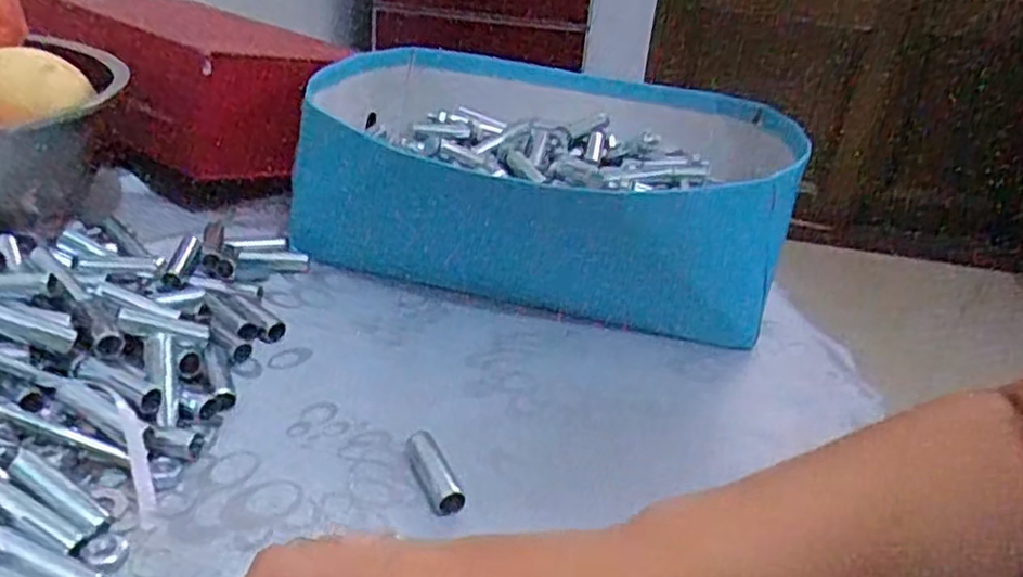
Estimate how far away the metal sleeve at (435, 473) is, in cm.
32.2
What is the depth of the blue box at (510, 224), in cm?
53.9
